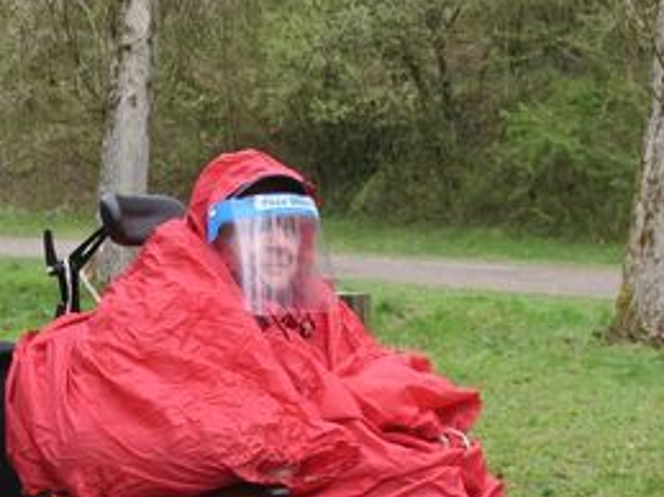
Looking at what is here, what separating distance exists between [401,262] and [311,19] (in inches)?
236

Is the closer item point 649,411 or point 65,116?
point 649,411

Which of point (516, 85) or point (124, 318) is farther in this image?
point (516, 85)

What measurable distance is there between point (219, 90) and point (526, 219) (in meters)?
5.64

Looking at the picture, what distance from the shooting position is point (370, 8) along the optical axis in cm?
2718

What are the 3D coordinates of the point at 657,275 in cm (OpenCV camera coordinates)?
(223, 19, 1146)

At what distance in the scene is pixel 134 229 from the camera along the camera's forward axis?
422cm

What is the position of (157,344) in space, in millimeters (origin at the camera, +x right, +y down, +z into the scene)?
(-350, 193, 3471)

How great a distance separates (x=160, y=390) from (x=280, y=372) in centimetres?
26

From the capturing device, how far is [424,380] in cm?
376

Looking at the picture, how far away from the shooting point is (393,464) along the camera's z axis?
350cm

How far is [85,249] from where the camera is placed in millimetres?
4350

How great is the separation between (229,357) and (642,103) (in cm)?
2214

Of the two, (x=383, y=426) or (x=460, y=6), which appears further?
(x=460, y=6)

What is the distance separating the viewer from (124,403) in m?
3.42

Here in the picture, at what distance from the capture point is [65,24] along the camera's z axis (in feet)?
46.4

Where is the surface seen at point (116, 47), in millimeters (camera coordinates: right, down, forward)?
(-1650, -1551, 13121)

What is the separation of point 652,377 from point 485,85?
1759cm

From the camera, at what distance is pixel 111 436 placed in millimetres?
3400

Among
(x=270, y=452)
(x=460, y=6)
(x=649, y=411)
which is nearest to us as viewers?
(x=270, y=452)

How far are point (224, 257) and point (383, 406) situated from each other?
503 millimetres

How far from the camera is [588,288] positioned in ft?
63.8

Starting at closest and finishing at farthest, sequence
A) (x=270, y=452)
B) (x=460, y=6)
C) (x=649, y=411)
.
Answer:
(x=270, y=452)
(x=649, y=411)
(x=460, y=6)
